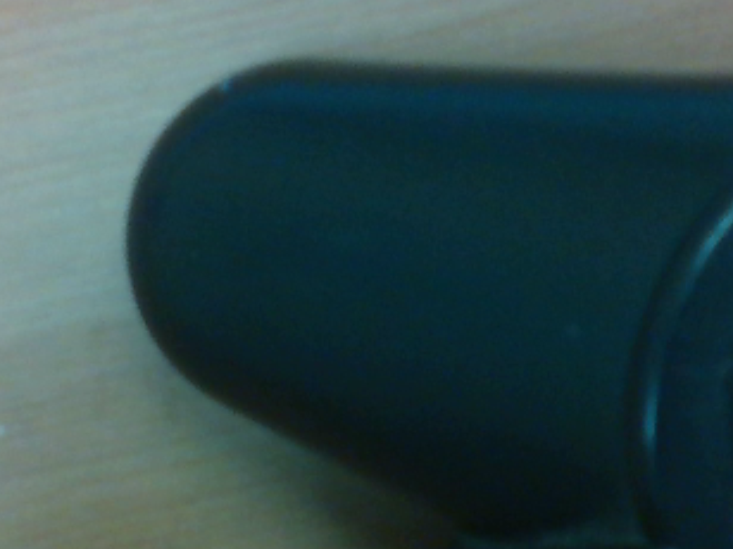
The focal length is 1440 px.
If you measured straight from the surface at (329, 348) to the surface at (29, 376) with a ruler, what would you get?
1.4 in
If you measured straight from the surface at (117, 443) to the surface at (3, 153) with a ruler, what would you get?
1.0 in
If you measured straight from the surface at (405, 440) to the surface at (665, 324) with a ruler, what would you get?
0.9 in
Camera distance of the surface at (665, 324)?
3.2 in
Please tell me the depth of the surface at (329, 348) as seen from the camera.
4.0 in
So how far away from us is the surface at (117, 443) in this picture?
4.9 in
